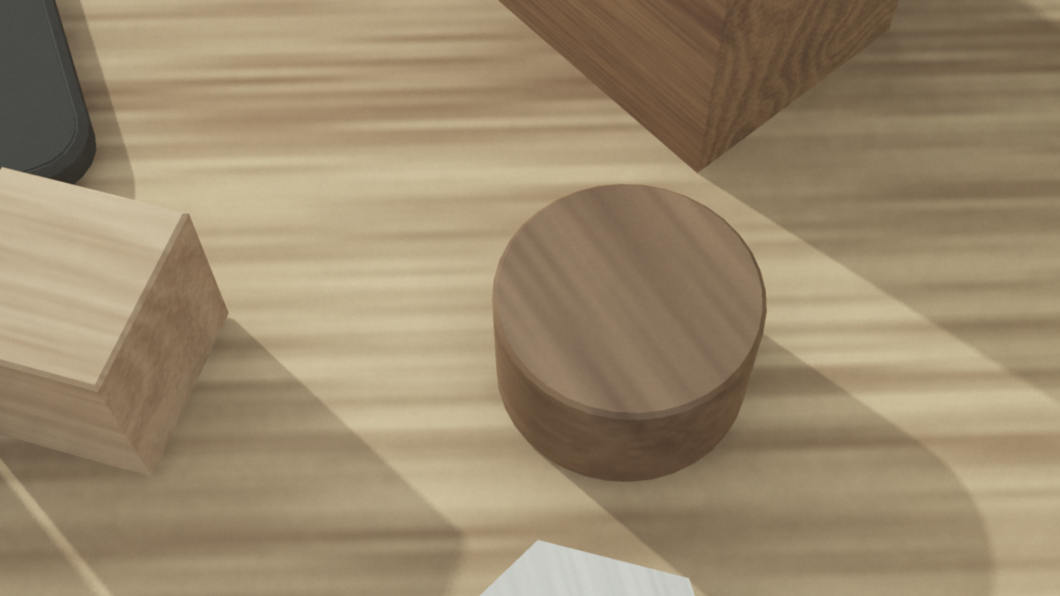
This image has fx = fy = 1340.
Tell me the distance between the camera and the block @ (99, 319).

Roughly 19.9 centimetres.

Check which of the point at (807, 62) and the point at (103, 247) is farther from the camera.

The farther one is the point at (807, 62).

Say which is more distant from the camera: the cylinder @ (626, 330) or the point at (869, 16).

The point at (869, 16) sits farther back.

